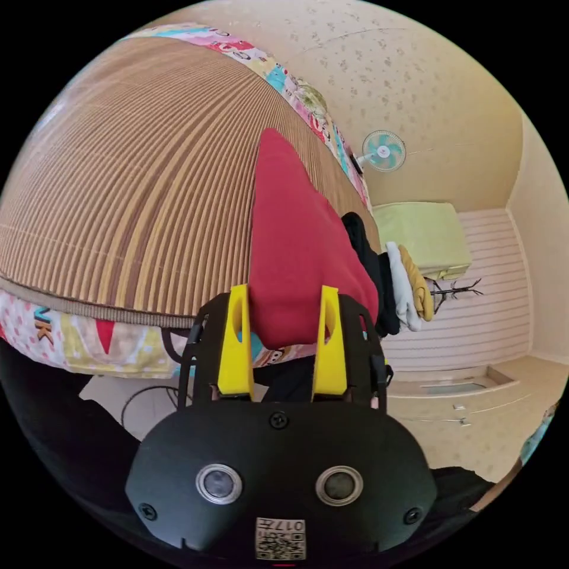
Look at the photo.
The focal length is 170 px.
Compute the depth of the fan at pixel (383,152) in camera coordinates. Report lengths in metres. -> 0.951 m
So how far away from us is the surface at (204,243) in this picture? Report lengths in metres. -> 0.167 m
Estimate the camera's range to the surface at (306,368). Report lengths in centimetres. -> 44.1 cm
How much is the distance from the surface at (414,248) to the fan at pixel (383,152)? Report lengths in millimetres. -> 1256 mm
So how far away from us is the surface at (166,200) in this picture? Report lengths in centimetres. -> 13.3 cm
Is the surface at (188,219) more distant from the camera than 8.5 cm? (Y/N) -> Y
